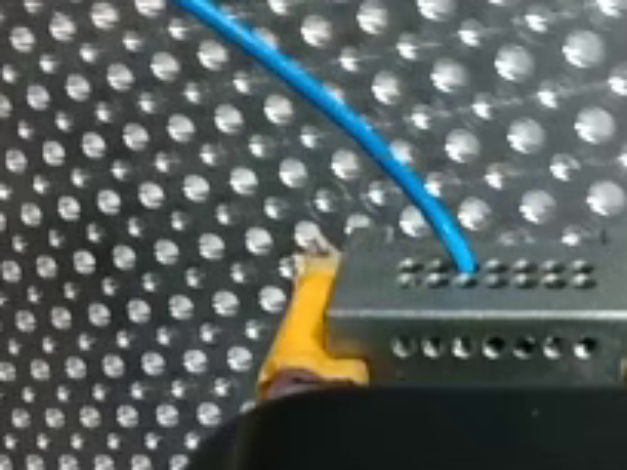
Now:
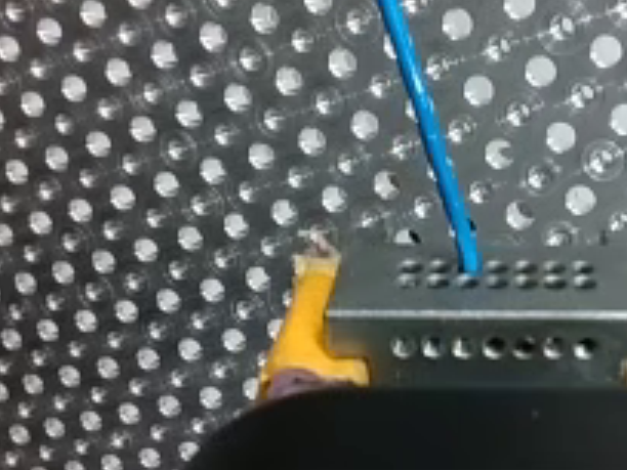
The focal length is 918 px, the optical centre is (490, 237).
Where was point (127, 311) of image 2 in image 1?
hidden
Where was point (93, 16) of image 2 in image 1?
out of view
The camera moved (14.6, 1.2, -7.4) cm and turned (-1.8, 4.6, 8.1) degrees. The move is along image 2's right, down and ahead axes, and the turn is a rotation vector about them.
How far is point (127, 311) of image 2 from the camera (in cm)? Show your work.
Same point in image 1: hidden, so can't triangulate
Depth by eye ≈ 35.1 cm
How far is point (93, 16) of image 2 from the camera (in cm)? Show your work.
Same point in image 1: out of view, so can't triangulate
Depth by eye ≈ 31.0 cm
